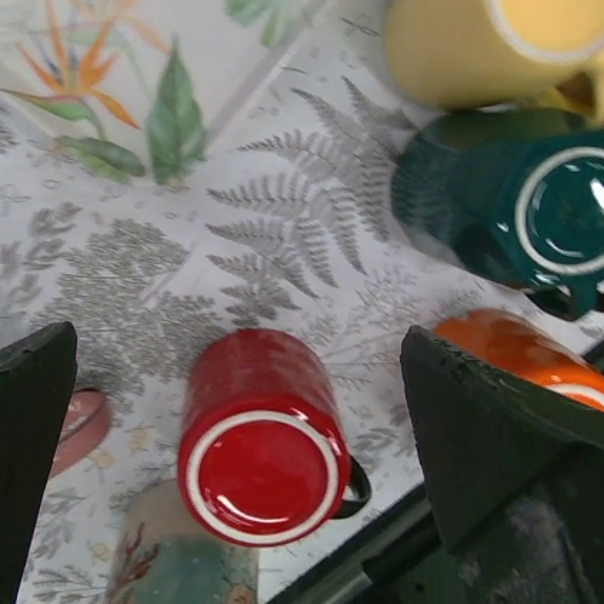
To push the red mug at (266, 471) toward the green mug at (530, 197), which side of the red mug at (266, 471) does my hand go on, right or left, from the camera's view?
left
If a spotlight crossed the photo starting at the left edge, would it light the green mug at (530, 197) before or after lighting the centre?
after
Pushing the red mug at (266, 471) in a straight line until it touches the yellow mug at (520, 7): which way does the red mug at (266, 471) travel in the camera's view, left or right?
right
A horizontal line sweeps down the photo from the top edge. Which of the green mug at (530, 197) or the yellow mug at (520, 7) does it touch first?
the yellow mug
